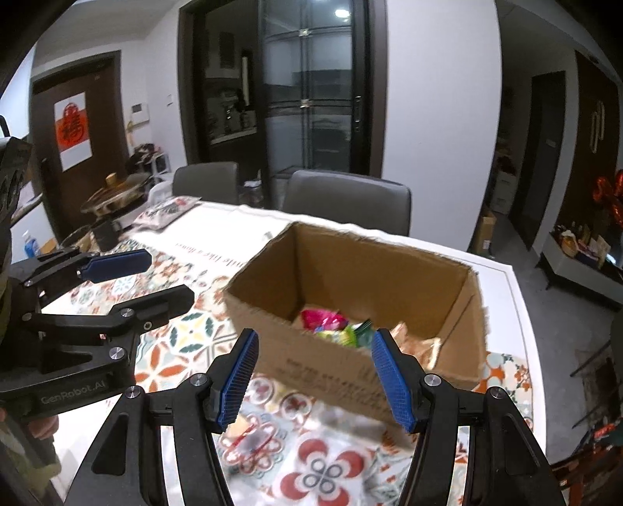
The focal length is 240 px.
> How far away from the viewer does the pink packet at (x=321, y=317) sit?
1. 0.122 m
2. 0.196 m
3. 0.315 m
3. 0.315 m
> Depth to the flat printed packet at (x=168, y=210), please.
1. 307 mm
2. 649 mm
2. 649 mm
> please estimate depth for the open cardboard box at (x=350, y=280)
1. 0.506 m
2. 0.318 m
2. 0.318 m
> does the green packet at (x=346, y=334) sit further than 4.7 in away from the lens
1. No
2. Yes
2. Yes
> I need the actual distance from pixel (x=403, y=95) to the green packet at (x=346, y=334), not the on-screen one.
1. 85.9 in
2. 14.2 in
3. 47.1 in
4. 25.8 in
3. 47.1 in
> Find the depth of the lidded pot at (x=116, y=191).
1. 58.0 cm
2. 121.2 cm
1. 58.0 cm
